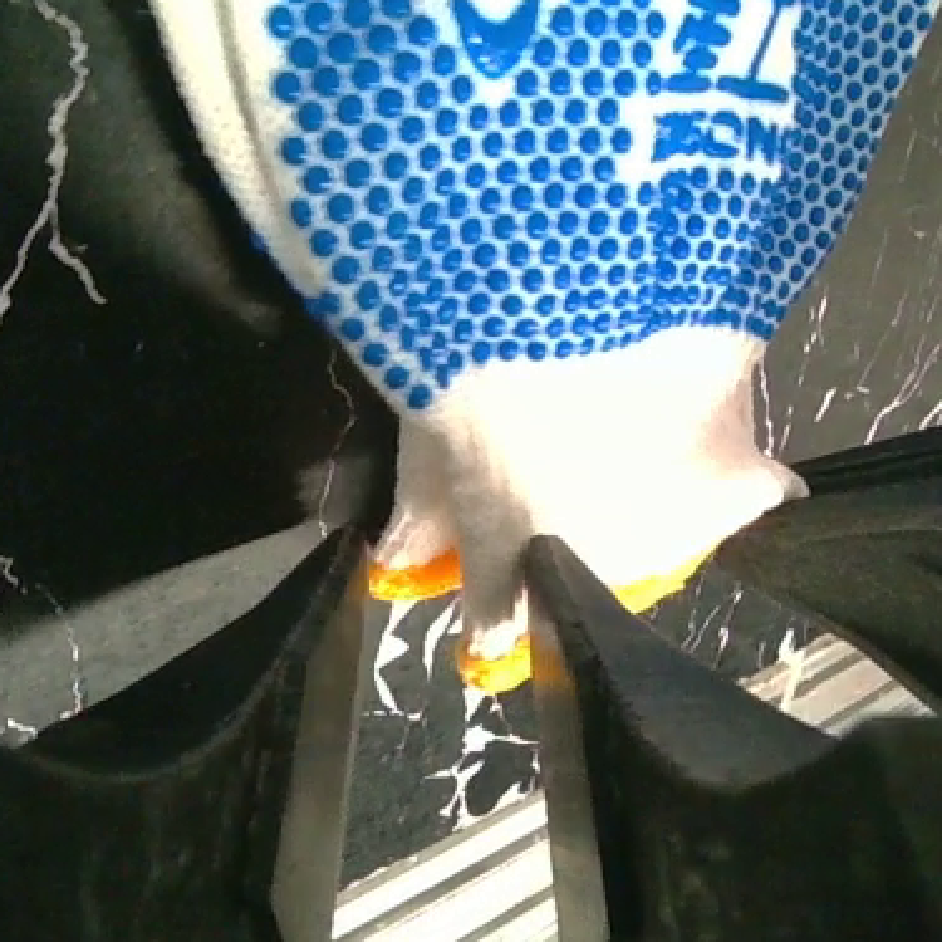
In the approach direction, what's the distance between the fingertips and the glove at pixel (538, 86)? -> That'd be 1.0 in.
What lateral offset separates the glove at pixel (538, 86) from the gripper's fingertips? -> About 0.4 in to the right, I think.
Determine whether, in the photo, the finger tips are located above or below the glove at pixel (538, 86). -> The finger tips appear below the glove at pixel (538, 86) in the photo.
